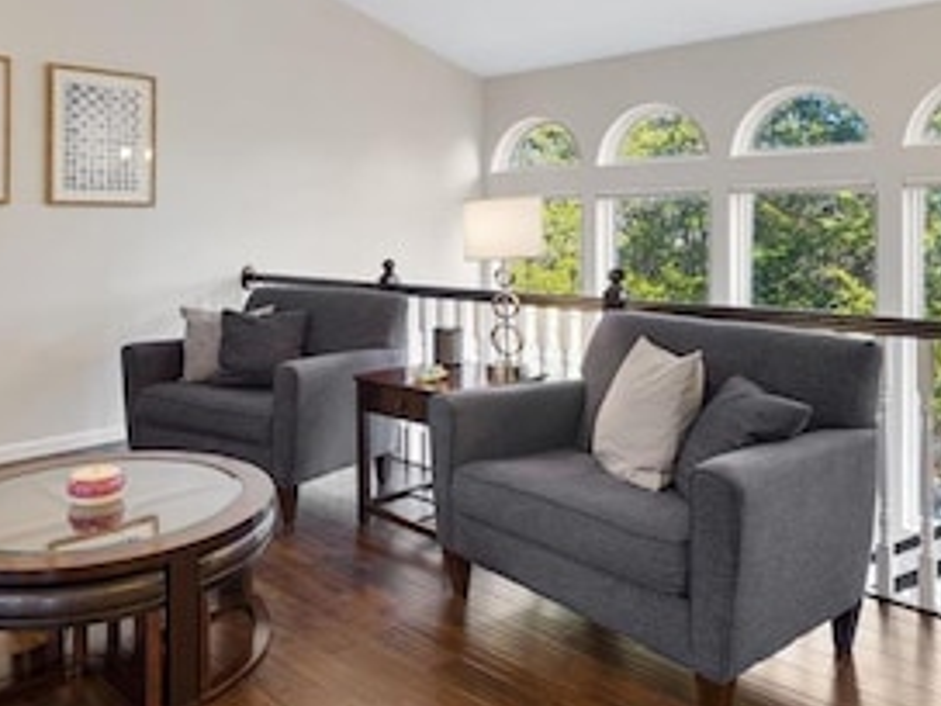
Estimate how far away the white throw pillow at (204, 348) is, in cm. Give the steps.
Edges: (201, 306), (201, 381)
Real size ≈ 34.6 cm
Apparent size = 381 - 306 = 75 px
Focal length ≈ 870 px
Depth = focal length × real size / apparent size = 870 × 34.6 / 75 = 401.4 cm
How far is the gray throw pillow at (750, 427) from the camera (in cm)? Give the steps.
Edges: (672, 476), (811, 411)
Real size ≈ 39.7 cm
Apparent size = √((811 - 672)² + (476 - 411)²) = 153 px
Depth = focal length × real size / apparent size = 870 × 39.7 / 153 = 225.7 cm
